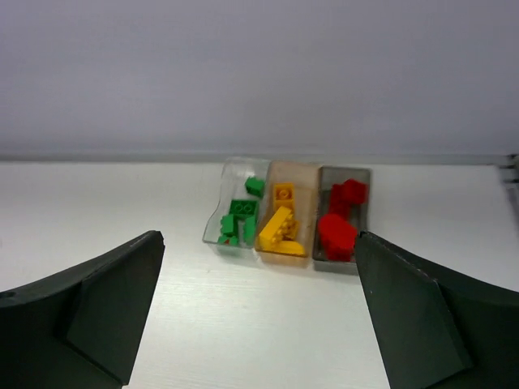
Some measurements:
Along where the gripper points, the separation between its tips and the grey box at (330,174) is 29 cm.
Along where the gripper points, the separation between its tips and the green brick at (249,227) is 21 cm.
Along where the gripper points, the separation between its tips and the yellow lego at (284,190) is 27 cm.
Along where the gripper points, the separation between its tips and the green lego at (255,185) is 29 cm.
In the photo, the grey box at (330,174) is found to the right of the gripper.
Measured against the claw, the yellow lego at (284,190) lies right.
